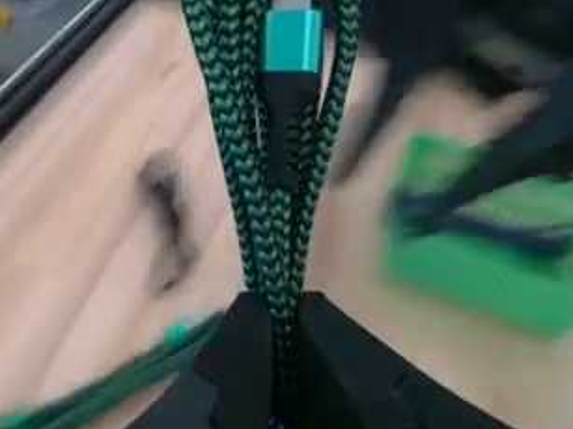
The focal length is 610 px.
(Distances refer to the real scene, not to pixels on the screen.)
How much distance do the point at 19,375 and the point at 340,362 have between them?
309 mm

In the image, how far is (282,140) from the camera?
97mm

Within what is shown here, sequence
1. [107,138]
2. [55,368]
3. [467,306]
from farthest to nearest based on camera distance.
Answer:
[107,138] → [467,306] → [55,368]

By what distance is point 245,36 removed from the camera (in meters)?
0.097

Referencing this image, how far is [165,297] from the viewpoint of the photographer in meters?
0.389

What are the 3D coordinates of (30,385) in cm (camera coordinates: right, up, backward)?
(-14.5, -9.7, -32.8)

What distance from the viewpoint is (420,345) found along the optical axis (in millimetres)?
401

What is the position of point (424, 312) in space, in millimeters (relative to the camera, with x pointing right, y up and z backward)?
(93, -67, -422)

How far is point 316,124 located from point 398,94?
11.8cm

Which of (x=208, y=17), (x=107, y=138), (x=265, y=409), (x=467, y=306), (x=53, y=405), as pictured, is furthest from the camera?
(x=107, y=138)

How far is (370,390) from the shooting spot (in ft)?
0.229

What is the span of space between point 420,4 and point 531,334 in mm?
290

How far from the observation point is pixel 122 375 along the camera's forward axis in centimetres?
33.3

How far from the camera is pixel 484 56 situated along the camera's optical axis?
0.766 feet

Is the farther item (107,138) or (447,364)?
(107,138)

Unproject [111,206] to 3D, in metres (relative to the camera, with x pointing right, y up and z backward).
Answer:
(-0.129, 0.006, -0.435)

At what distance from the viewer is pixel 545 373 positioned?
405mm

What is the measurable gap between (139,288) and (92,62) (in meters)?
0.267

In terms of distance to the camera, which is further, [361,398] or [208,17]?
[208,17]

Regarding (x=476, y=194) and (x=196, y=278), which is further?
(x=196, y=278)

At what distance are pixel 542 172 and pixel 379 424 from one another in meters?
0.189

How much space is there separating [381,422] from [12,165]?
1.456 feet

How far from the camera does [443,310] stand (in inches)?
16.78
